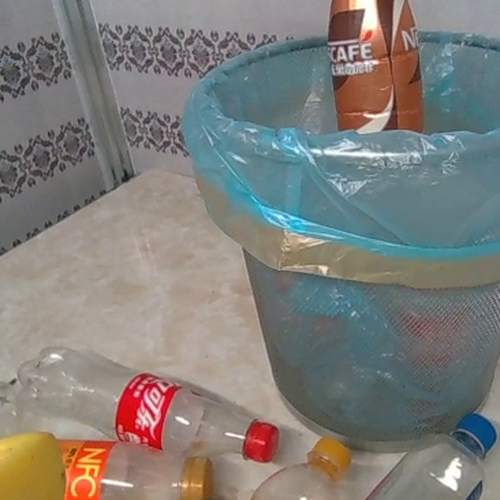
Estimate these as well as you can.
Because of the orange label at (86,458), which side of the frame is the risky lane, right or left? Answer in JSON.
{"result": "left"}
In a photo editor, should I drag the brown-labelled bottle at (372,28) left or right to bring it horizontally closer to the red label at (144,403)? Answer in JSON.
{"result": "left"}
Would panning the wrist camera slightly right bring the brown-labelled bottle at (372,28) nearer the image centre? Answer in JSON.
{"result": "yes"}
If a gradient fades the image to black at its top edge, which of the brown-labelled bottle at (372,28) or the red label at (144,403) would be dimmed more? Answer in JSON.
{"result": "the brown-labelled bottle"}
